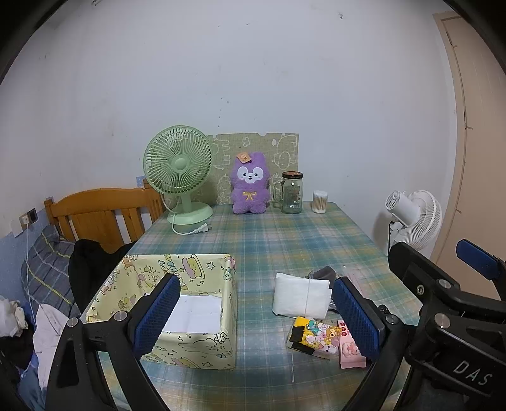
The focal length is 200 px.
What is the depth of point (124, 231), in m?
0.809
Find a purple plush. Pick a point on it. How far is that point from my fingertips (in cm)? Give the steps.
Where the fingertips would meet: pixel (254, 271), depth: about 13.1 cm
Purple plush: pixel (250, 187), depth: about 66.0 cm
Forward = object depth - fingertip depth = 66.0 - 13.1 = 52.9 cm
Right of the fingertips: about -1.6 cm
Down from the fingertips: about -15.2 cm
Straight-line distance = sqrt(forward^2 + right^2 + down^2) = sqrt(52.9^2 + (-1.6)^2 + (-15.2)^2) = 55.1 cm
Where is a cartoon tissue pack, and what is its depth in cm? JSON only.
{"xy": [316, 337], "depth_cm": 23.2}
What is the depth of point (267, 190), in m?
0.697
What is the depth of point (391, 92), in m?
0.578
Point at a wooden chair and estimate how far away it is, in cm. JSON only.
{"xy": [104, 215], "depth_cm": 75.4}
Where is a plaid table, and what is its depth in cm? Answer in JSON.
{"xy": [285, 240], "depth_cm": 52.3}
